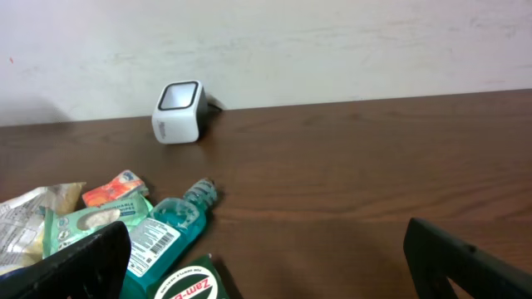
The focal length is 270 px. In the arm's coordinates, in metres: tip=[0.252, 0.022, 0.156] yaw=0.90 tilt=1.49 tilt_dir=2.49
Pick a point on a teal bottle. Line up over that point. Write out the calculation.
Teal bottle: at (161, 237)
Spot straight below the gripper: below the image
Error right in the image ~ -0.123 m
Error up in the image ~ 0.126 m
Image right, in the arm's axes = (cos(yaw), sin(yaw)) = (cos(0.90), sin(0.90)) = (0.622, 0.783)
Image up, in the arm's axes = (-sin(yaw), cos(yaw)) = (-0.783, 0.622)
Move = error right * image right + error up * image up = -0.123 * (0.622, 0.783) + 0.126 * (-0.783, 0.622) = (-0.175, -0.018) m
New position = tip + move = (0.252, 0.022) + (-0.175, -0.018) = (0.077, 0.004) m
Distance to move = sqrt((-0.175)**2 + (-0.018)**2) = 0.176 m
Lined up before moving (within 0.02 m)? 0.176 >= 0.02, so no
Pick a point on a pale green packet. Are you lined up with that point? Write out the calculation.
Pale green packet: at (67, 227)
Spot straight below the gripper: below the image
Error right in the image ~ -0.237 m
Error up in the image ~ 0.146 m
Image right, in the arm's axes = (cos(yaw), sin(yaw)) = (cos(0.90), sin(0.90)) = (0.622, 0.783)
Image up, in the arm's axes = (-sin(yaw), cos(yaw)) = (-0.783, 0.622)
Move = error right * image right + error up * image up = -0.237 * (0.622, 0.783) + 0.146 * (-0.783, 0.622) = (-0.262, -0.095) m
New position = tip + move = (0.252, 0.022) + (-0.262, -0.095) = (-0.010, -0.073) m
Distance to move = sqrt((-0.262)**2 + (-0.095)**2) = 0.279 m
Lined up (within 0.02 m)? 0.279 >= 0.02, so no
